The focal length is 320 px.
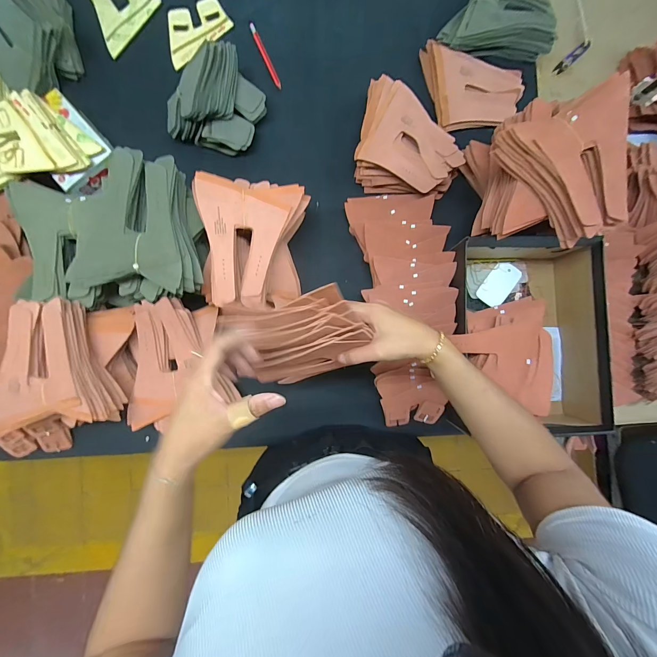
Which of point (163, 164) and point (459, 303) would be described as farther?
point (459, 303)

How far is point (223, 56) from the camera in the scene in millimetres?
555

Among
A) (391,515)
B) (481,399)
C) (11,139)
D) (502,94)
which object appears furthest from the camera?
(502,94)

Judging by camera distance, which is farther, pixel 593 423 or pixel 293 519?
pixel 593 423

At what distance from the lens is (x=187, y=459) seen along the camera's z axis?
280 millimetres

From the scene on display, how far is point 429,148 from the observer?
0.572 m

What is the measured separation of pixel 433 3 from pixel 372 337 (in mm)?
753

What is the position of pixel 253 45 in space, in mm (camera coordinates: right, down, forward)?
(-153, -574, 642)

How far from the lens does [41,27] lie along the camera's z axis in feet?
1.758

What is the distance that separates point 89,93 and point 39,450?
701 mm

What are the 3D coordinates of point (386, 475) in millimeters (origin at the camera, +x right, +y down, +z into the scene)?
(49, 123, 264)

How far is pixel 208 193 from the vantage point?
1.610ft

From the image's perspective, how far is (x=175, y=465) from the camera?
0.914 feet

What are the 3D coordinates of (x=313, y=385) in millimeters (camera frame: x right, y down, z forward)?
(-31, 115, 638)

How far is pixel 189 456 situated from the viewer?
0.280 meters

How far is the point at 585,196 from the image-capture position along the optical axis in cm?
44.9

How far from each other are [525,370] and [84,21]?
105.9 centimetres

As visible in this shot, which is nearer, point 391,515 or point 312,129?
point 391,515

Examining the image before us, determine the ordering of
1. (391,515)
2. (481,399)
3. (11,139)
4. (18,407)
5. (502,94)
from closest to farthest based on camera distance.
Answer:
(391,515)
(481,399)
(18,407)
(11,139)
(502,94)

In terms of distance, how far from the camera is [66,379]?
467mm

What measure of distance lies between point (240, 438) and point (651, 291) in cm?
86.9

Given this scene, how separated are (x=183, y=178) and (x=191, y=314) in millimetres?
228

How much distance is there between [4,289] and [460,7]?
100.4 centimetres
